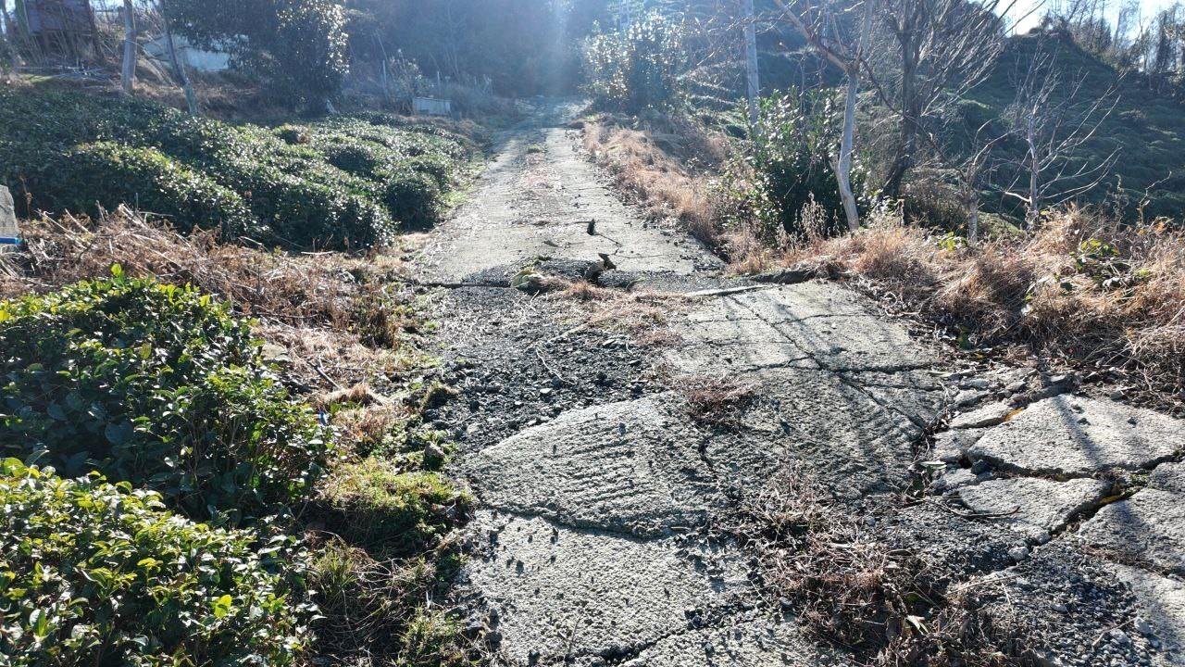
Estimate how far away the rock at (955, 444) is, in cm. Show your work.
Endpoints: (935, 436), (984, 434)
True span: about 21.9 cm
Apparent span = sqrt((984 - 935)^2 + (436 - 434)^2) = 49 px
Focal length: about 660 px
Depth = focal length * true span / apparent span = 660 * 21.9 / 49 = 295.0 cm
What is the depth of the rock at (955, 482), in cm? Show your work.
Endpoints: (931, 488), (976, 475)
True span: about 19.4 cm
Apparent span = sqrt((976 - 931)^2 + (488 - 475)^2) = 47 px
Depth = focal length * true span / apparent span = 660 * 19.4 / 47 = 272.4 cm
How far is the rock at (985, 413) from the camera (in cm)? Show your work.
Endpoints: (950, 428), (1011, 406)
True span: about 30.7 cm
Apparent span = sqrt((1011 - 950)^2 + (428 - 406)^2) = 65 px
Depth = focal length * true span / apparent span = 660 * 30.7 / 65 = 311.7 cm
